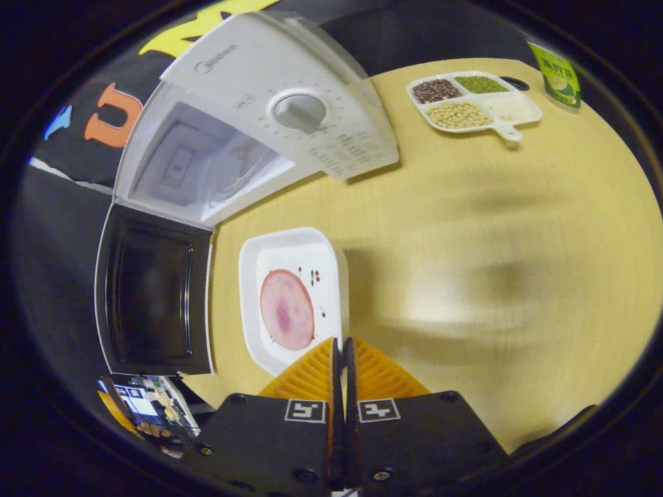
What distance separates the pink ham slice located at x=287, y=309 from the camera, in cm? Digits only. 19.3
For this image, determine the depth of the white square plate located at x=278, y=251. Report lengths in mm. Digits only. 211
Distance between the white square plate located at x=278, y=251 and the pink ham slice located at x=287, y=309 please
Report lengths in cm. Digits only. 6.4
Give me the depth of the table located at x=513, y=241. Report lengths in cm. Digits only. 14.1
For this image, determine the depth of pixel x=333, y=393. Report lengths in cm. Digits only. 7.9
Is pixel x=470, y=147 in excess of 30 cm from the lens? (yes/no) No.
